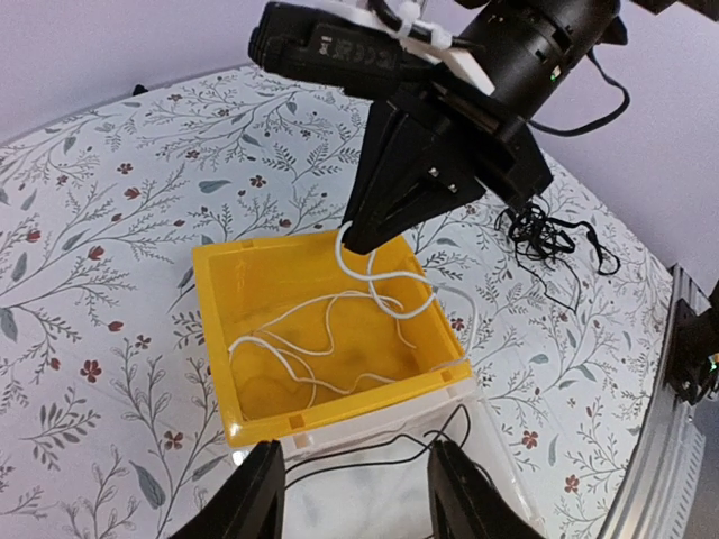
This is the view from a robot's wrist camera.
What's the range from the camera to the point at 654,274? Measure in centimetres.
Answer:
about 49.7cm
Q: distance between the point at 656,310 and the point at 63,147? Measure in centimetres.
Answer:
about 80.3cm
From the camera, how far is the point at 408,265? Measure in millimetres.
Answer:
about 294mm
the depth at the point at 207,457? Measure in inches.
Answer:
about 8.5in
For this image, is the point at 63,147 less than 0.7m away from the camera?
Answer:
yes
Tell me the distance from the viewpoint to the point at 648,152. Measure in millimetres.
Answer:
about 516mm
